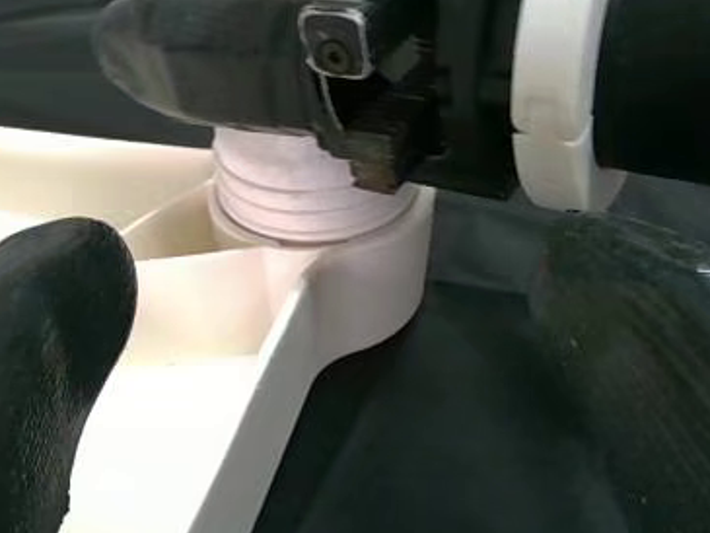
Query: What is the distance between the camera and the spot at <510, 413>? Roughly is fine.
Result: It's roughly 0.19 meters from the lens.
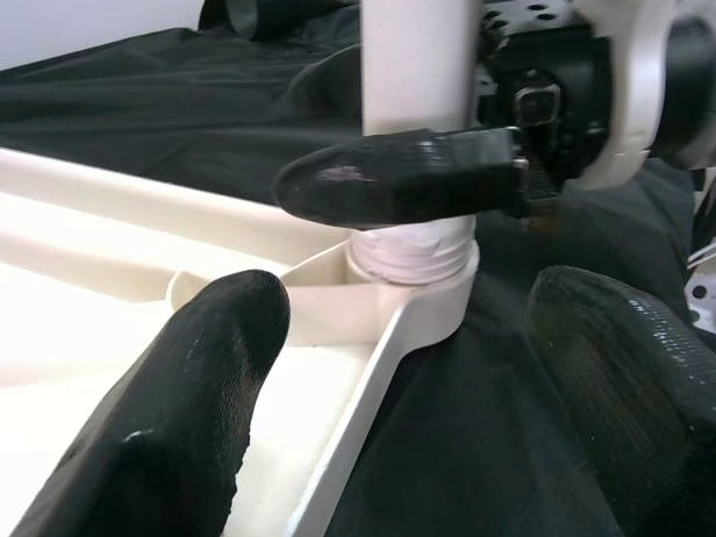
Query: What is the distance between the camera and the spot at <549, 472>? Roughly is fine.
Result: It's roughly 0.15 meters from the lens.
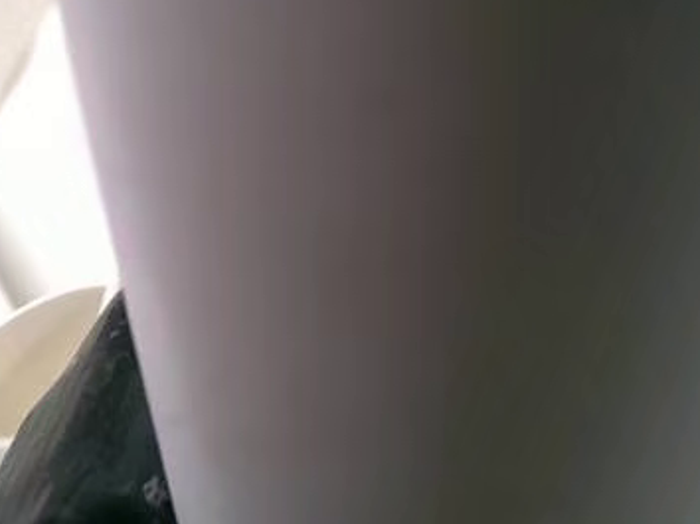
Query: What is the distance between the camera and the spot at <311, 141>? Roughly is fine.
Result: It's roughly 0.05 meters from the lens.
